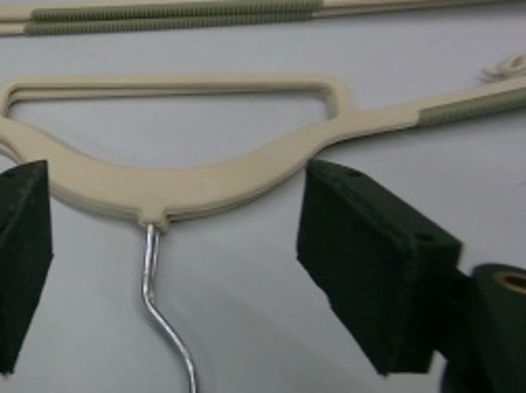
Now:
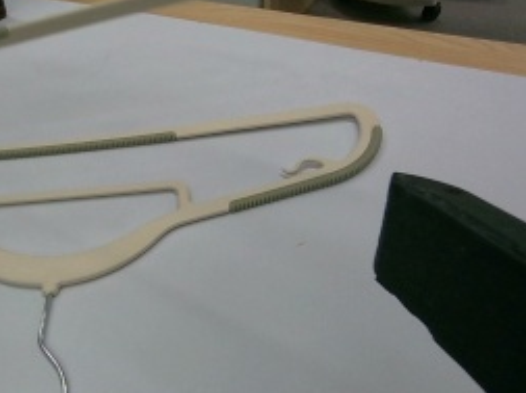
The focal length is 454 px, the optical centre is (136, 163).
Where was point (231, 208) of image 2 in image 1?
[420, 122]
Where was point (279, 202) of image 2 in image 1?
[491, 118]
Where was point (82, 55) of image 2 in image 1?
out of view
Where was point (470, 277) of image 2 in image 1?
on the gripper
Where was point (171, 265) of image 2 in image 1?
hidden
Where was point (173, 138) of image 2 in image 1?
[316, 8]
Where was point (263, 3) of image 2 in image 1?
out of view
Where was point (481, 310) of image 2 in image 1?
on the gripper
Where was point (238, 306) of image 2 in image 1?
hidden
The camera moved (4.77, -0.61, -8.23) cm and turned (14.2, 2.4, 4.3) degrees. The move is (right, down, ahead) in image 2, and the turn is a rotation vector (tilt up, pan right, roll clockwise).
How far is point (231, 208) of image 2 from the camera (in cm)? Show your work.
In image 1: (420, 122)
Lens distortion: small
With the camera's turn undone = (420, 122) rotated by (-14.2, -2.4, -4.3) degrees = (395, 215)
Disparity in x = 395 - 231 = 164 px
Pixels from centre = 395 - 136 = 259 px
Depth = (focal length * move right - pixels from centre * move ahead) / disparity = (454 * 4.77 - 259 * (-8.23)) / 164 = (2165.58 - (-2131.57)) / 164 = 4297.15 / 164 = 26.2 cm
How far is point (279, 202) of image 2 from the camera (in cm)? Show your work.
In image 1: (491, 118)
Lens distortion: small
With the camera's turn undone = (491, 118) rotated by (-14.2, -2.4, -4.3) degrees = (461, 206)
Disparity in x = 461 - 279 = 182 px
Pixels from centre = 461 - 136 = 325 px
Depth = (focal length * move right - pixels from centre * move ahead) / disparity = (454 * 4.77 - 325 * (-8.23)) / 182 = (2165.58 - (-2674.75)) / 182 = 4840.33 / 182 = 26.6 cm
